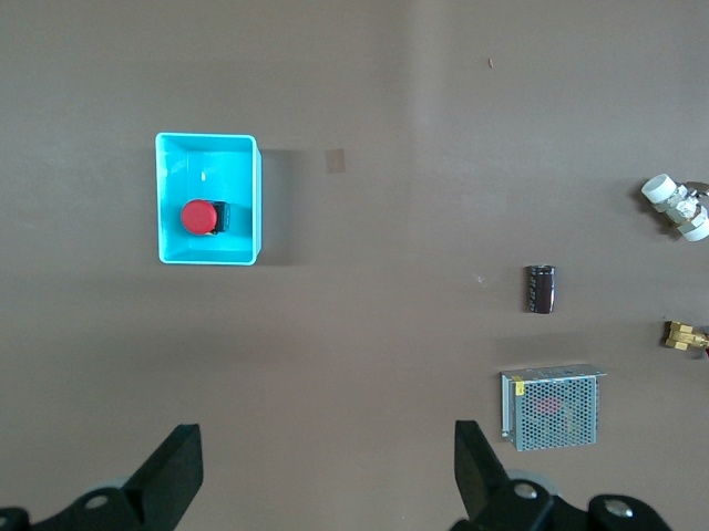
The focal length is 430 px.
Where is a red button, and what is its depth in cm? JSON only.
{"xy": [197, 216], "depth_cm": 46.9}
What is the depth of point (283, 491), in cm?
60.3
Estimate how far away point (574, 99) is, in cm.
54.7
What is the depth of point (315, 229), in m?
0.56
